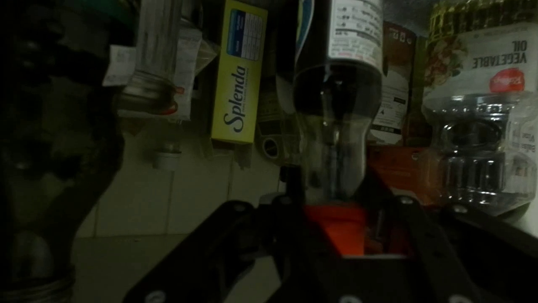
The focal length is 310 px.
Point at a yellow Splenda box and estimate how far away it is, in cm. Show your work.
Position in the image: (239, 75)
Opposite edges: (217, 71), (260, 76)
Span in pixels = sqrt((260 - 217)^2 + (76 - 71)^2) = 43 px
True span ≈ 4.7 cm
Distance from the camera = focal length * true span / span in pixels = 310 * 4.7 / 43 = 33.9 cm
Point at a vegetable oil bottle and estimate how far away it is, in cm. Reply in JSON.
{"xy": [478, 138], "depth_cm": 25.5}
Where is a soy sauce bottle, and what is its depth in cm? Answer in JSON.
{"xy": [336, 92], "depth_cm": 14.3}
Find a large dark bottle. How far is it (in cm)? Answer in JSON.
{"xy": [46, 138], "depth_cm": 10.9}
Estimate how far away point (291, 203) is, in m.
0.12
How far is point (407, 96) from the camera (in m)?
0.35
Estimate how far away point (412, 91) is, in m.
0.36
